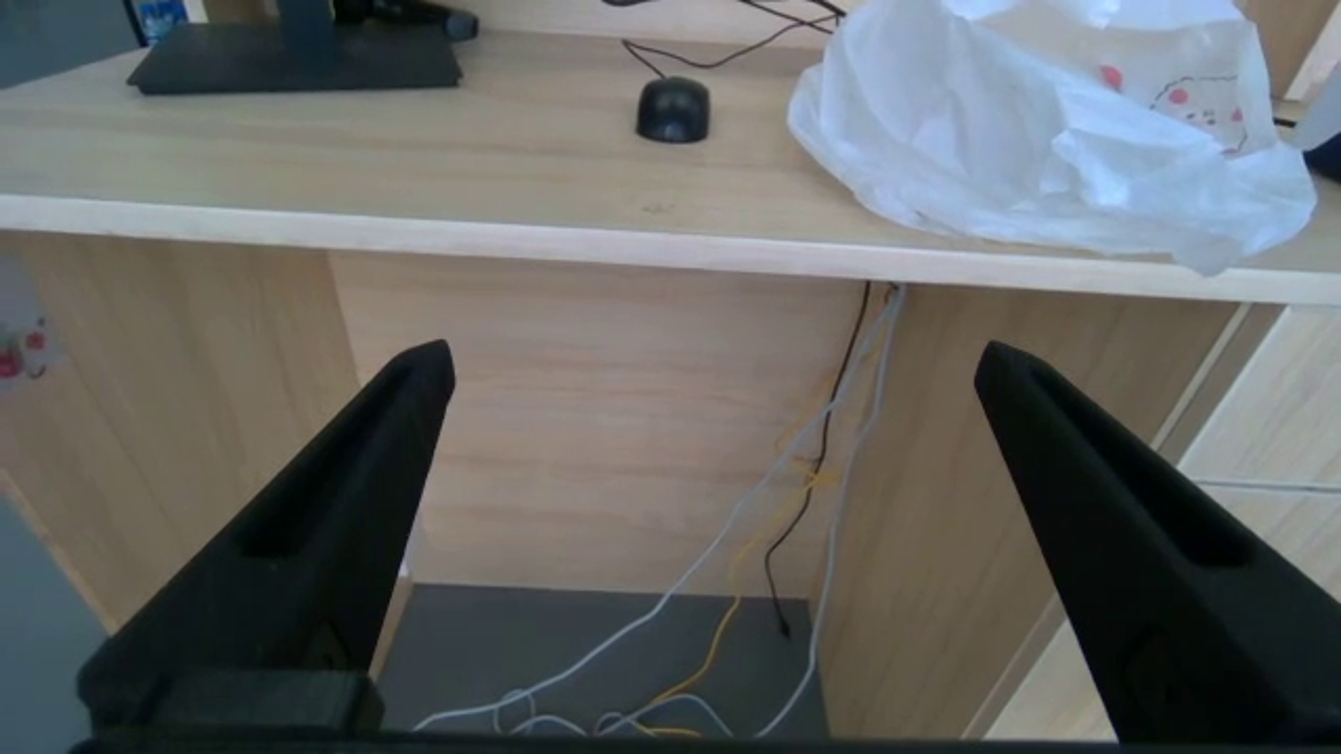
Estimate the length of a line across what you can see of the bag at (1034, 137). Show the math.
Physical size ≈ 27.7 cm
Edge pixels: (797, 137), (1277, 137)
Apparent size = 1277 - 797 = 480 px
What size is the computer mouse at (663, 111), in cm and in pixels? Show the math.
Physical size ≈ 4.9 cm
Edge pixels: (638, 111), (709, 111)
Apparent size = 709 - 638 = 71 px
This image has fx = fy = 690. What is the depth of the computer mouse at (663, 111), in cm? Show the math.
Depth = focal length · physical size / apparent size = 690 · 4.9 / 71 = 47.6 cm
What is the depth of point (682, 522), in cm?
118.4
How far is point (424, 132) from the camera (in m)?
0.455
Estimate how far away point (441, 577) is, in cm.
131.7
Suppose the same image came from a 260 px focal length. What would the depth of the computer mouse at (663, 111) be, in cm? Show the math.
Depth = focal length · physical size / apparent size = 260 · 4.9 / 71 = 17.9 cm
